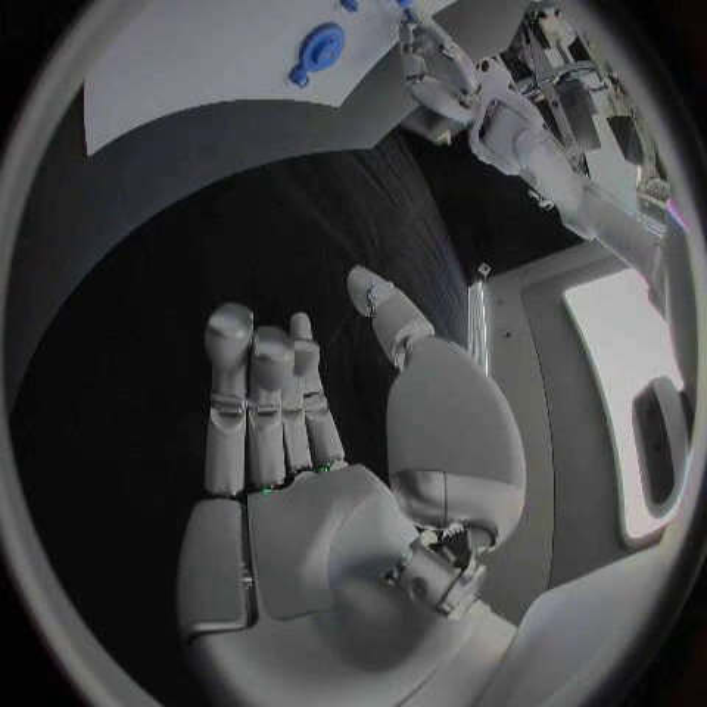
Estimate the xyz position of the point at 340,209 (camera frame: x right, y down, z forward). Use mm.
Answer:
(-28, -579, 909)

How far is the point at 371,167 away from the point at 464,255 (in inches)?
99.85

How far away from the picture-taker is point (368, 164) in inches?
47.92

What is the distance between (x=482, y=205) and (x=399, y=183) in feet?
6.260

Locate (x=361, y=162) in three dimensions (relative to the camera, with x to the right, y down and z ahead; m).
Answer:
(0.105, -1.065, 1.151)

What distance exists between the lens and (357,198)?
3.408ft

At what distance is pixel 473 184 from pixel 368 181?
7.785 feet

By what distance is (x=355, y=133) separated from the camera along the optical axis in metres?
0.418

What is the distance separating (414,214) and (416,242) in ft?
1.044

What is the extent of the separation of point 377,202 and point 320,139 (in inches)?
40.08

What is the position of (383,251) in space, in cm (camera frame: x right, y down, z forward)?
(23.2, -51.2, 117.3)

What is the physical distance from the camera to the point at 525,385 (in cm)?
179.4

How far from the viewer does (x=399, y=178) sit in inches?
64.06

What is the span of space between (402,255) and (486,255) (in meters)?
2.580

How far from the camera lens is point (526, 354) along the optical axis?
1.885 metres

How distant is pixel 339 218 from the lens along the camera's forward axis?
0.889 metres

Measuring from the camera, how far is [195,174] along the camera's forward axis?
175 mm

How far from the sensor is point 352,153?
1.083m
